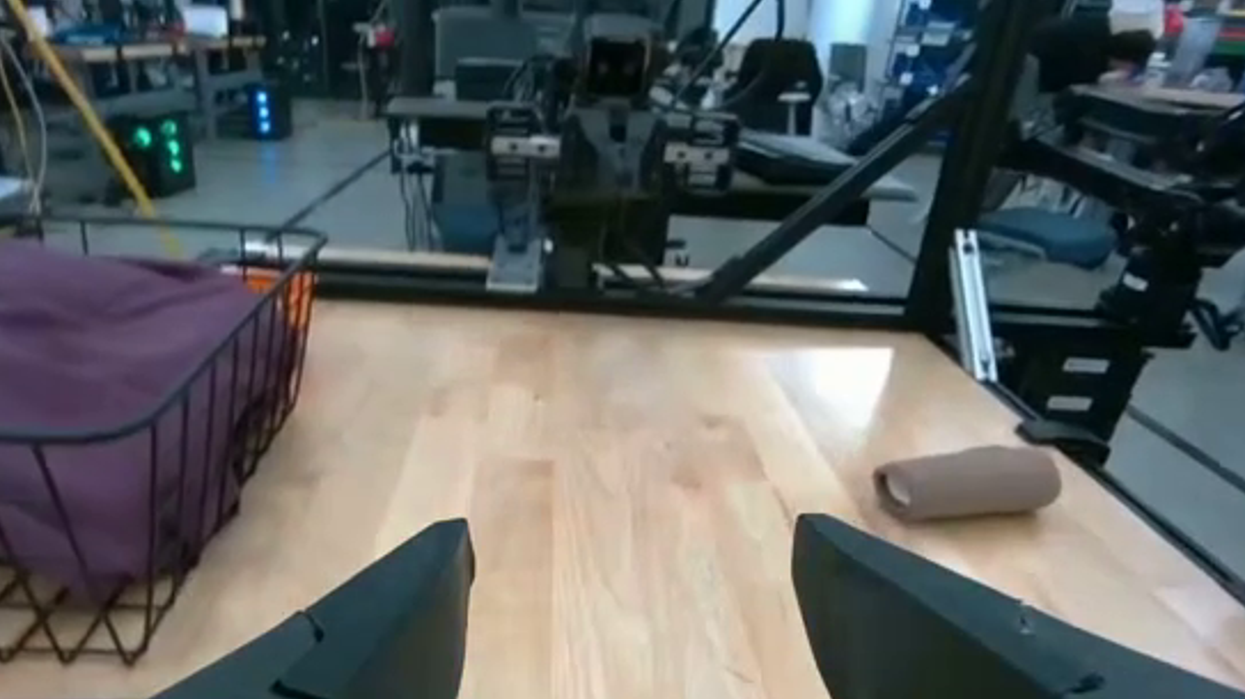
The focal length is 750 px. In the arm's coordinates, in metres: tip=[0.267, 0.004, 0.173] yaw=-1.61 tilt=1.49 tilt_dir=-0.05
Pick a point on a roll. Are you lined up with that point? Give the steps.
Roll: at (968, 482)
Going straight down, the gripper lands: below the image
Error right in the image ≈ 0.237 m
Error up in the image ≈ 0.289 m
Image right, in the arm's axes = (cos(yaw), sin(yaw)) = (cos(-1.61), sin(-1.61)) = (-0.039, -0.999)
Image up, in the arm's axes = (-sin(yaw), cos(yaw)) = (0.999, -0.039)
Move = error right · image right + error up · image up = 0.237 · (-0.039, -0.999) + 0.289 · (0.999, -0.039) = (0.279, -0.248) m
New position = tip + move = (0.267, 0.004) + (0.279, -0.248) = (0.546, -0.244) m
Length of the move = √(0.279² + (-0.248)²) = 0.373 m
Lined up (within 0.02 m)? 0.373 ≥ 0.02, so no
